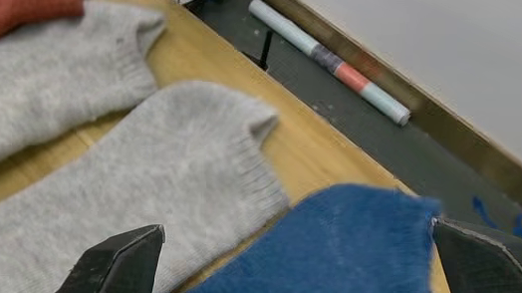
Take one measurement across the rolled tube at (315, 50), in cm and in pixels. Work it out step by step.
Actual size: about 56.9 cm
Opposite edges: (250, 2), (408, 120)
Apparent size = sqrt((408 - 250)^2 + (120 - 2)^2) = 197 px
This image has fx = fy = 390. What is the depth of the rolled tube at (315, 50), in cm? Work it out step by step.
Depth = focal length * actual size / apparent size = 390 * 56.9 / 197 = 112.6 cm
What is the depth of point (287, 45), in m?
1.121
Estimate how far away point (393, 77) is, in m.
1.017
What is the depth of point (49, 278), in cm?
15.3
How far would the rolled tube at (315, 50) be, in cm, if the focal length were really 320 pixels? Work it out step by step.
Depth = focal length * actual size / apparent size = 320 * 56.9 / 197 = 92.4 cm
